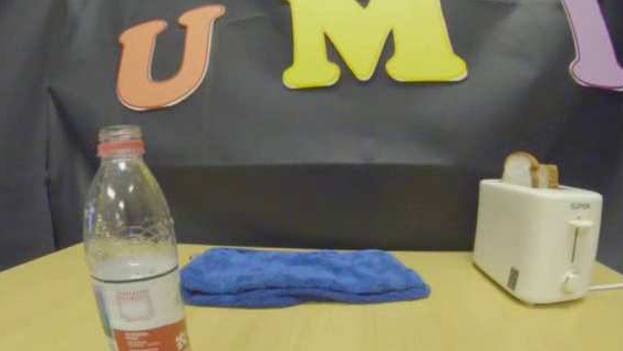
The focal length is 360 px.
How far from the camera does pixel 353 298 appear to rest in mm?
442

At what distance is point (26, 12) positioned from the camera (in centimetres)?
73.6

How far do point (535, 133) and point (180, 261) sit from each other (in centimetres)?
75.1

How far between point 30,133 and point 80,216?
1.049ft

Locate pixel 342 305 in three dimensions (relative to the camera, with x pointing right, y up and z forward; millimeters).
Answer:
(44, -191, 439)

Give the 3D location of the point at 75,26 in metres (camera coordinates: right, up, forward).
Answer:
(-0.707, 0.581, 0.852)

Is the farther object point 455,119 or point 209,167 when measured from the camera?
point 209,167

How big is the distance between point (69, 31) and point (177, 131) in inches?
23.87

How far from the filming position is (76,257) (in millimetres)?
632

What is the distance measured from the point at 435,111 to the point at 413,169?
0.14m

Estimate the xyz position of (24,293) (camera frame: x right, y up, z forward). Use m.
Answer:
(-0.454, -0.196, 0.398)

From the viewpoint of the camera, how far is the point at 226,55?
0.80m

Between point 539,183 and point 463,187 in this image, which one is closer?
point 539,183

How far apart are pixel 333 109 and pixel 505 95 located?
350 millimetres

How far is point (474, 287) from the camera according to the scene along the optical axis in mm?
481

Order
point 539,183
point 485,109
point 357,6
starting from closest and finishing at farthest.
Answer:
point 539,183
point 485,109
point 357,6

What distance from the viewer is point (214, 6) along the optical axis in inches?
32.52

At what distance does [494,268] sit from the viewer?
19.72 inches

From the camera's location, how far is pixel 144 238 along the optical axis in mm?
183

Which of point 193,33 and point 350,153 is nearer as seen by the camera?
point 350,153

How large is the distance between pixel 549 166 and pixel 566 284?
202mm

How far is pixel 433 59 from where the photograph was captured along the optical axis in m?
0.66

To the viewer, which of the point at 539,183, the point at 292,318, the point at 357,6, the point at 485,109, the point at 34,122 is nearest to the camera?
the point at 292,318
